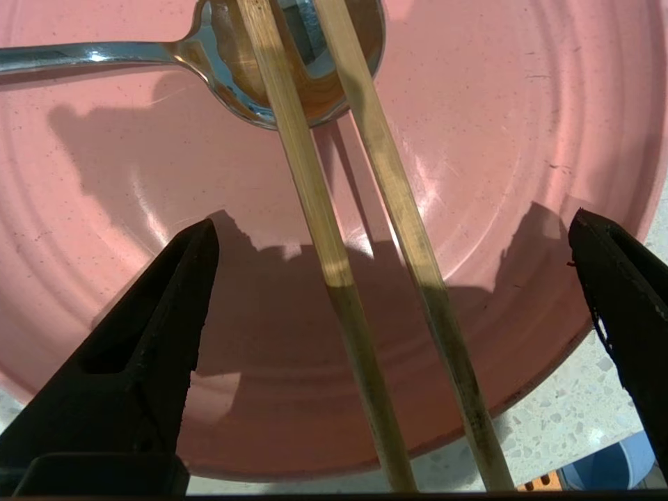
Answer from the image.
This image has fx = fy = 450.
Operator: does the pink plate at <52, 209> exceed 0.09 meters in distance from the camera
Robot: yes
